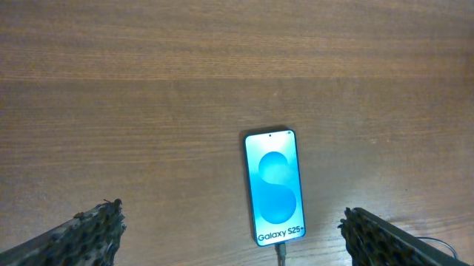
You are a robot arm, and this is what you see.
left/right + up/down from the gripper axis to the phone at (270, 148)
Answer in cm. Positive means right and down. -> (4.6, 9.2)
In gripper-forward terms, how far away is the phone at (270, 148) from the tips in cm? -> 21.6
